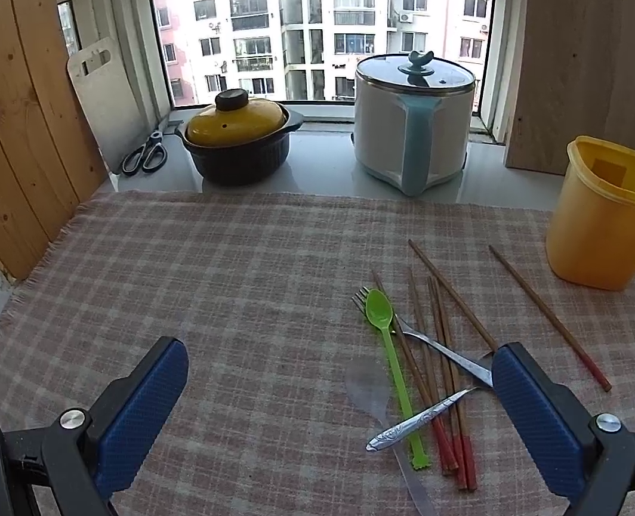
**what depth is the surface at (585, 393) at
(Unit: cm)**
26.2 centimeters

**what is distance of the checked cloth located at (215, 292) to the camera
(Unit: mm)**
384 millimeters

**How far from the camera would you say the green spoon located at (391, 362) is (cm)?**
30.4 centimeters

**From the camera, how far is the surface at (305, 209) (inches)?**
18.5 inches

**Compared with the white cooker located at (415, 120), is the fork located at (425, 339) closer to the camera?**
yep

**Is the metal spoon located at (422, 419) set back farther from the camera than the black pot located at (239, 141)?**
nope

